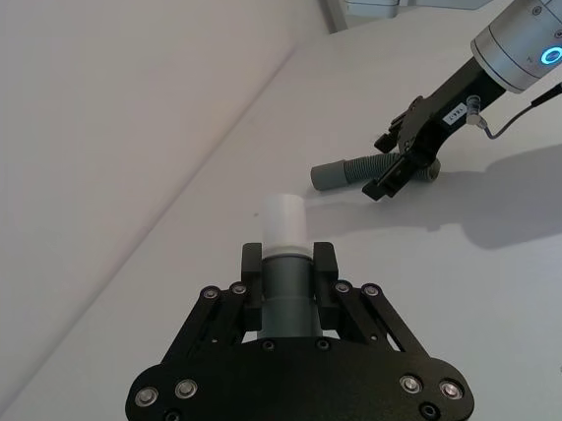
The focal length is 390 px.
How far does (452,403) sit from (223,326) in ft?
0.249

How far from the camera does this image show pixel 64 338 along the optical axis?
38.4 cm

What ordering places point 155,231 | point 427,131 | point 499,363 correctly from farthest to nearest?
point 155,231, point 427,131, point 499,363

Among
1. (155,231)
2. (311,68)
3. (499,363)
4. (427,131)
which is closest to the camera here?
(499,363)

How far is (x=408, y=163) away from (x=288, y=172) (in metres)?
0.178

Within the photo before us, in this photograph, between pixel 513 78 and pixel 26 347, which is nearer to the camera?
pixel 513 78

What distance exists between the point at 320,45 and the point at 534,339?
68.8 centimetres

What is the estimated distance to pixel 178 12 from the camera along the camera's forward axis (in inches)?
21.19

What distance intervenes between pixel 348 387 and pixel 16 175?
0.394 metres

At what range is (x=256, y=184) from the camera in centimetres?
48.7

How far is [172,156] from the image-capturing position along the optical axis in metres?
0.544

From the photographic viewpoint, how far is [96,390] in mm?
319

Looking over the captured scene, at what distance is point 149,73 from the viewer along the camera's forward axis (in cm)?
50.2

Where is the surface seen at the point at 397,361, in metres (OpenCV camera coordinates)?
(0.033, 0.043, 0.111)

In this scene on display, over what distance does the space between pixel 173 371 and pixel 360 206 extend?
297 mm

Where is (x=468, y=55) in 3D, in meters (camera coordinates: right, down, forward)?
(0.251, -0.208, 0.521)

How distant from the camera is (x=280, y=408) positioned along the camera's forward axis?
0.316ft

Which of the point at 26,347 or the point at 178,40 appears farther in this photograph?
the point at 178,40

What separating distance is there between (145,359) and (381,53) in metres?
0.562

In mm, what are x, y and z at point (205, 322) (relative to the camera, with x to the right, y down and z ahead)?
(-27, 40, 139)

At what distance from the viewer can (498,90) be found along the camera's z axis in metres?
0.294

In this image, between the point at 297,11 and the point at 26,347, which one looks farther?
the point at 297,11

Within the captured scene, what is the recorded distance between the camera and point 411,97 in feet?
1.614
